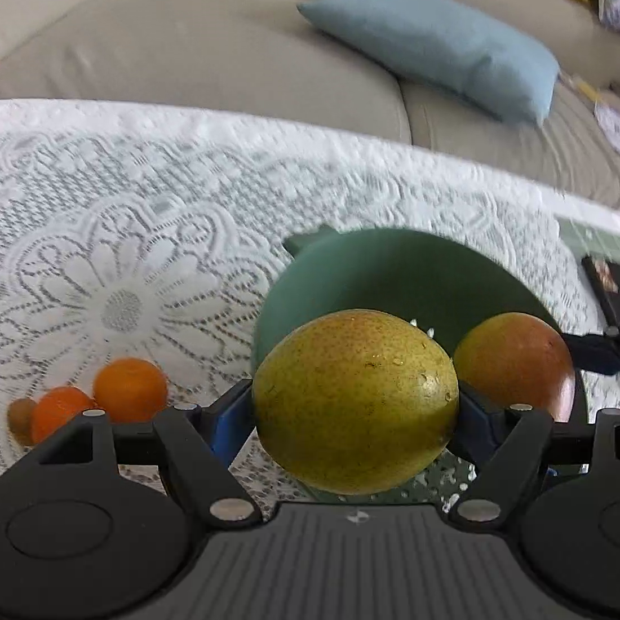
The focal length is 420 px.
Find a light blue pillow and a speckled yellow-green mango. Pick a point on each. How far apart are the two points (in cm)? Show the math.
Light blue pillow: at (431, 39), depth ~ 57.6 cm
Speckled yellow-green mango: at (355, 398), depth ~ 10.8 cm
Offset in the image plane ~ 43.8 cm
Depth offset = 57.6 - 10.8 = 46.8 cm
Total distance = sqrt(offset in the image plane**2 + depth offset**2) = sqrt(43.8**2 + 46.8**2) = 64.1 cm
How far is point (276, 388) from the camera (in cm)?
11.5
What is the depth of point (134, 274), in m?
0.280
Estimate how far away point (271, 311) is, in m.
0.208
